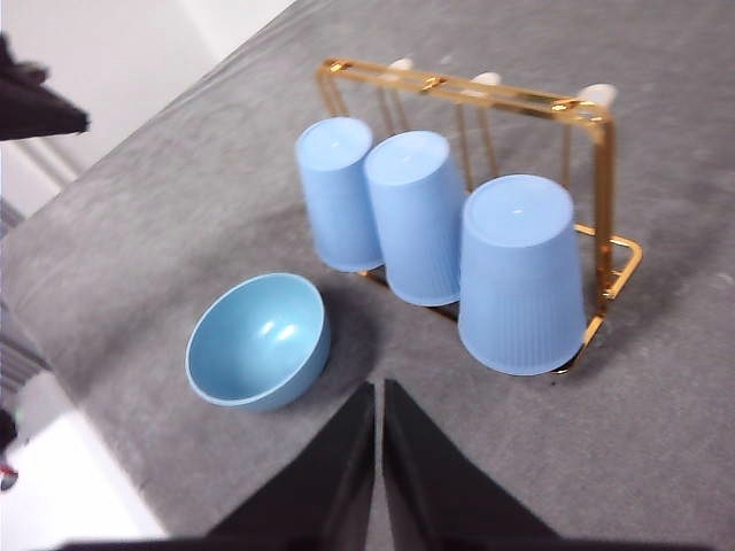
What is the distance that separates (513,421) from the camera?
1.159ft

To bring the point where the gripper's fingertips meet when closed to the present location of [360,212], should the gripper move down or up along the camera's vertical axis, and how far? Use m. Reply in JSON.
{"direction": "up", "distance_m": 0.075}

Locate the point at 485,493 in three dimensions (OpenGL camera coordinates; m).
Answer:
(0.016, -0.032, -0.075)

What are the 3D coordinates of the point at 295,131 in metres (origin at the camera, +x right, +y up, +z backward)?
(-0.106, 0.188, -0.682)

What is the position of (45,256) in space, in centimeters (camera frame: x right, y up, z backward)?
(-44.3, 2.3, -69.7)

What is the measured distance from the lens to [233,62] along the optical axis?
0.887 meters

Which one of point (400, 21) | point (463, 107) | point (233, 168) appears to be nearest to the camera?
point (463, 107)

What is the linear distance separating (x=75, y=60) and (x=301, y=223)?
3.515 feet

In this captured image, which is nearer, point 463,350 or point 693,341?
point 693,341

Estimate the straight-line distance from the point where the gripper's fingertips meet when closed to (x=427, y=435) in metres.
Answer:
0.031

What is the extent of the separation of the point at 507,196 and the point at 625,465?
0.180 metres

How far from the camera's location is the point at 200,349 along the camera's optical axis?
426mm

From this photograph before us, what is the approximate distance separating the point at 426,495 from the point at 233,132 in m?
0.731

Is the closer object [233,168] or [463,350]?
[463,350]

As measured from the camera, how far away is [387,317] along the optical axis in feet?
1.456

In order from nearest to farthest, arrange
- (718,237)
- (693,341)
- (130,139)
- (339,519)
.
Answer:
(339,519)
(693,341)
(718,237)
(130,139)

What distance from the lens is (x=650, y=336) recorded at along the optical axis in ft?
1.173

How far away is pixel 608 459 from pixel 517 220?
0.165m

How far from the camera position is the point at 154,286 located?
57.9 cm

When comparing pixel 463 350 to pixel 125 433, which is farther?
pixel 125 433

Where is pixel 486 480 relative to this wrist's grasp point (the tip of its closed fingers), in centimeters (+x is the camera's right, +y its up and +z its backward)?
(1.6, -0.2, 4.4)

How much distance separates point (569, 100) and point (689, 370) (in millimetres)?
193

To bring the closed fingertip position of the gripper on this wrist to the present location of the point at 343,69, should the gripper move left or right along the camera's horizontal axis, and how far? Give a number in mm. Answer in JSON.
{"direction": "left", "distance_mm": 25}

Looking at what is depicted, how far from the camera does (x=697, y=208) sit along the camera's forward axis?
1.331 feet

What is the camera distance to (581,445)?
330 mm

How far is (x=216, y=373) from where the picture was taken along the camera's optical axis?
1.393 ft

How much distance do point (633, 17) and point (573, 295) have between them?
17.87 inches
